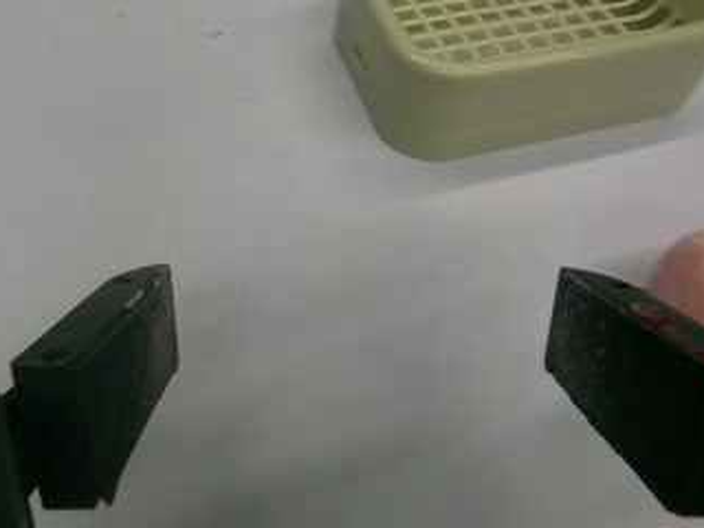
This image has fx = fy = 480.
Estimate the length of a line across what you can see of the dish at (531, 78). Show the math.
Actual size ≈ 11.8 cm
Opposite edges: (353, 80), (700, 80)
Apparent size = 700 − 353 = 347 px
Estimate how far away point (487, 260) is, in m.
0.141
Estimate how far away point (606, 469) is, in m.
0.113
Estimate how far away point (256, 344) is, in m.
0.127
